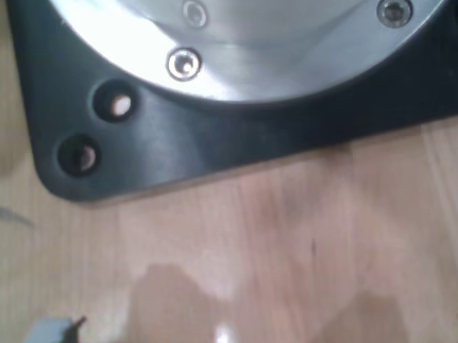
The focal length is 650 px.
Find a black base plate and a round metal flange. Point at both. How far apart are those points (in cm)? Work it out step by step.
Black base plate: at (453, 70), depth ≈ 16.5 cm
Round metal flange: at (281, 40), depth ≈ 15.8 cm
Difference across the image ≈ 4.4 cm
Depth difference = 16.5 - 15.8 = 0.7 cm
Total distance = √(difference across the image² + depth difference²) = √(4.4² + 0.7²) = 4.5 cm
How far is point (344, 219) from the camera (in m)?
0.168
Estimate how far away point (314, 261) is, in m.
0.168
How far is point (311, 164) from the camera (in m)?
0.171
